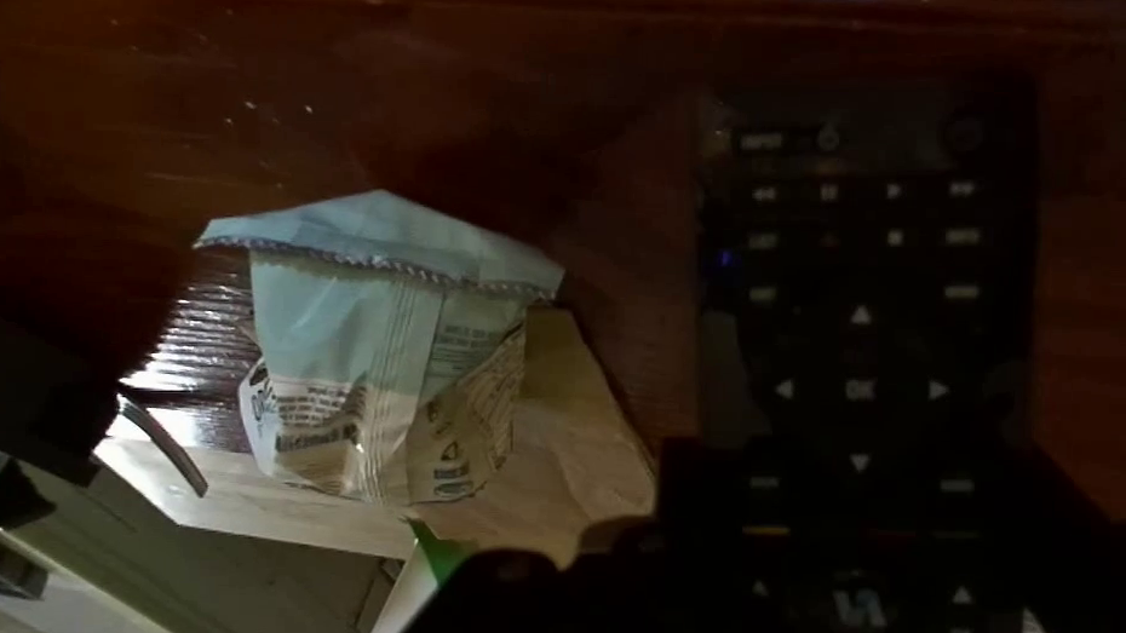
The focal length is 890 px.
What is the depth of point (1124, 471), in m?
0.304
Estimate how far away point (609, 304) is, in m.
0.283
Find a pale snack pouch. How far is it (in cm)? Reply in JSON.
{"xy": [396, 289], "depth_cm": 22.3}
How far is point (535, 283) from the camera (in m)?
0.226
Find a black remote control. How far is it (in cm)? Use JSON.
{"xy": [918, 326], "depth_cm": 15.7}
